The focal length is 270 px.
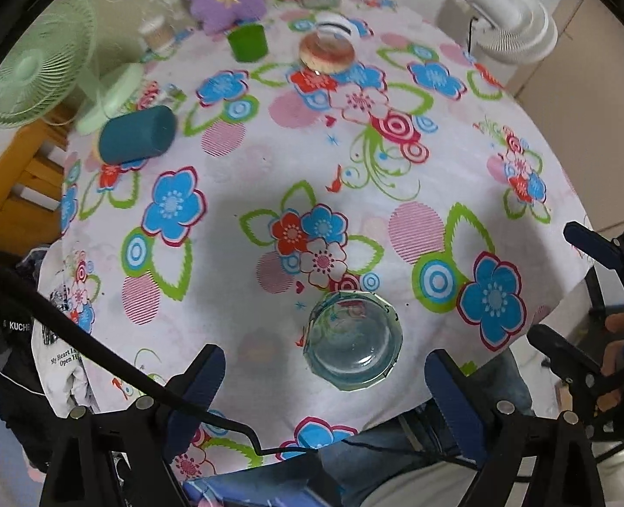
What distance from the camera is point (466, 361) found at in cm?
20.5

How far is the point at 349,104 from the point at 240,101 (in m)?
0.132

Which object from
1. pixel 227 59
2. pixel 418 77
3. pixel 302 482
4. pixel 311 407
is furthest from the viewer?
pixel 302 482

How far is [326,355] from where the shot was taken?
15.4 cm

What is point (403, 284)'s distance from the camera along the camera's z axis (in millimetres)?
225

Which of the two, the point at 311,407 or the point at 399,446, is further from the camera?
the point at 399,446

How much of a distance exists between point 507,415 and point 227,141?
0.321m

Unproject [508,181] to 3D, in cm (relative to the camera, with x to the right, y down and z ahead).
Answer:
(22.4, -8.9, 23.9)

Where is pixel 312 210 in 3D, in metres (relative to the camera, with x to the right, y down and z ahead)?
(0.001, -0.040, 0.246)

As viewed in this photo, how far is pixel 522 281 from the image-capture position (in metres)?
0.215

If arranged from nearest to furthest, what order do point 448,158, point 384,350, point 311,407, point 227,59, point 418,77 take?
point 384,350 < point 311,407 < point 448,158 < point 418,77 < point 227,59

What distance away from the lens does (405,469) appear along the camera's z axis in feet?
0.975

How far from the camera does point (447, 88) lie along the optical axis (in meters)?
0.272

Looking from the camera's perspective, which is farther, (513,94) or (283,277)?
(513,94)

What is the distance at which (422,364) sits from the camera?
0.684 ft

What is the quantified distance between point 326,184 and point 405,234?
0.289 ft

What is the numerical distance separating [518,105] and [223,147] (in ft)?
1.381

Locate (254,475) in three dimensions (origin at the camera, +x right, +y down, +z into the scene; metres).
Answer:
(-0.131, 0.467, 0.412)

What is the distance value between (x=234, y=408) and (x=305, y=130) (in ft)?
0.947

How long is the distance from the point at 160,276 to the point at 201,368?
197 mm

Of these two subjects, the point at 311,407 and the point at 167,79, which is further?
the point at 167,79

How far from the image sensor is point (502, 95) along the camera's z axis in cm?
26.9

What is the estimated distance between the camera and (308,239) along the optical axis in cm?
24.1
